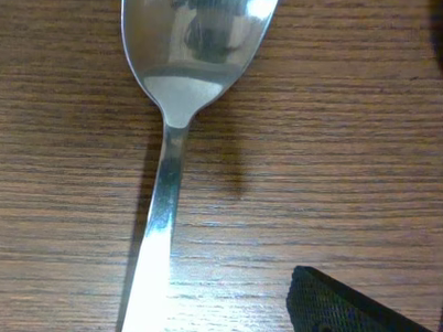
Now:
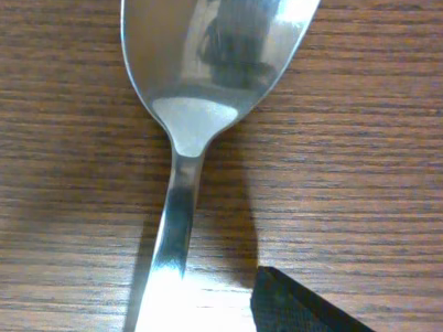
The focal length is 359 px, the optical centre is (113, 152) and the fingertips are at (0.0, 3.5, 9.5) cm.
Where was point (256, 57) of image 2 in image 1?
[231, 44]
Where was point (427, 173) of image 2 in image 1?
[374, 142]
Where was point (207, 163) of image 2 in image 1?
[193, 134]
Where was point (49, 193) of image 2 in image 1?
[62, 160]
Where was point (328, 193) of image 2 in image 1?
[294, 159]
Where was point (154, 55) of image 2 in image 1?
[147, 41]
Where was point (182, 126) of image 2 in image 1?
[171, 101]
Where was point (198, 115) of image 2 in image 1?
[185, 91]
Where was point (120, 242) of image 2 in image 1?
[122, 201]
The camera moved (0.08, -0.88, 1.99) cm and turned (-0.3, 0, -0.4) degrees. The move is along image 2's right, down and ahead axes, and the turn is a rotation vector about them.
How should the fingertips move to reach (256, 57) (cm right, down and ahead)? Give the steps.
Same point in image 1: (231, 44)
Lens distortion: small
With the camera's turn undone = (231, 44) rotated by (0.3, 0, 0.4) degrees = (232, 43)
Disparity in x = 232 - 256 = -24 px
Pixels from centre = 232 - 113 = 119 px
Depth = (focal length * move right - pixels from centre * move ahead) / disparity = (359 * 0.08 - 119 * 1.99) / (-24) = (28.72 - 236.81) / (-24) = -208.09 / (-24) = 8.7 cm
Right of the camera = (x - centre x) * depth / focal length = (256 - 113) * 8.7 / 359 = 3.5 cm
Down from the camera = (y - centre y) * depth / focal length = (57 - 152) * 8.7 / 359 = -2.3 cm
From the fingertips = (right, down, depth) - fingertips = (3.5, -2.3, 8.7) - (0.0, 3.5, 9.5) = (3.5, -5.8, -0.8) cm
Is that point where the fingertips would close? no
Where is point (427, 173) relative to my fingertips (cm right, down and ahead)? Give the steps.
Same point in image 1: (374, 142)
Lens distortion: small
With the camera's turn undone = (374, 142) rotated by (0.3, 0, 0.4) degrees = (374, 142)
Disparity in x = 374 - 427 = -53 px
Pixels from centre = 374 - 113 = 261 px
Depth = (focal length * move right - pixels from centre * move ahead) / disparity = (359 * 0.08 - 261 * 1.99) / (-53) = (28.72 - 519.39) / (-53) = -490.67 / (-53) = 9.3 cm
Right of the camera = (x - centre x) * depth / focal length = (427 - 113) * 9.3 / 359 = 8.1 cm
Down from the camera = (y - centre y) * depth / focal length = (173 - 152) * 9.3 / 359 = 0.5 cm
From the fingertips = (right, down, depth) - fingertips = (8.1, 0.5, 9.3) - (0.0, 3.5, 9.5) = (8.1, -3.0, -0.2) cm
Is that point where the fingertips would close? no
